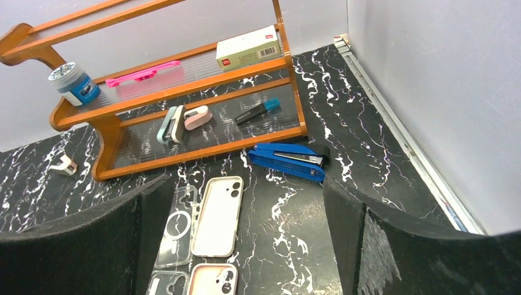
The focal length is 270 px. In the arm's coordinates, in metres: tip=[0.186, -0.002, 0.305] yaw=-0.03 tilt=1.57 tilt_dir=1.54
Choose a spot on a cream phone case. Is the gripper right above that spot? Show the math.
Cream phone case: pixel (214, 236)
Spot straight below the gripper: (314, 293)
Offset right in the picture ≈ -0.159 m
Offset up in the picture ≈ 0.100 m
Picture right, in the arm's axes = (cos(yaw), sin(yaw)) = (cos(-0.03), sin(-0.03)) = (1.000, -0.030)
Picture up, in the arm's axes = (-sin(yaw), cos(yaw)) = (0.030, 1.000)
Move = offset right × picture right + offset up × picture up = -0.159 × (1.000, -0.030) + 0.100 × (0.030, 1.000) = (-0.156, 0.105) m
New position = tip + move = (0.186, -0.002) + (-0.156, 0.105) = (0.030, 0.103) m
Distance to move = √((-0.156)² + 0.105²) = 0.188 m
Lined up (within 0.02 m)? 0.188 ≥ 0.02, so no
